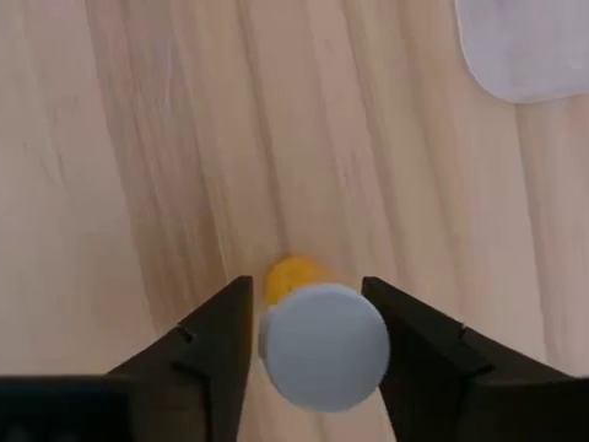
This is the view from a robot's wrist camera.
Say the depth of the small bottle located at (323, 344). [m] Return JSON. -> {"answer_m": 0.083}
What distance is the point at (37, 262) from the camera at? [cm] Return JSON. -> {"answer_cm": 13.2}
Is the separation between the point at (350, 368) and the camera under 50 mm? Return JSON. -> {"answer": false}
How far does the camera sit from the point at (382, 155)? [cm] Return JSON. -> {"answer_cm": 14.7}
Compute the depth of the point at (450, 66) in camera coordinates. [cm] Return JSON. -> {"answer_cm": 14.9}
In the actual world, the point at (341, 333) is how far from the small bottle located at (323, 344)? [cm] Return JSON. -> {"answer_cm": 0.4}
